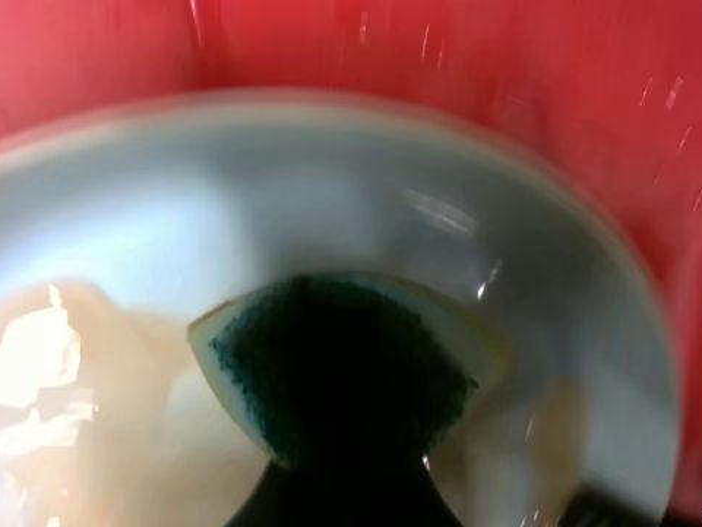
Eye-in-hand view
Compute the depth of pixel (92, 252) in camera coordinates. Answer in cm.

7.4 centimeters

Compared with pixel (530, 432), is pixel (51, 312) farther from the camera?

no

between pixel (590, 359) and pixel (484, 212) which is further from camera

pixel (590, 359)

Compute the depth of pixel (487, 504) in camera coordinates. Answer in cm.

12.1 centimeters

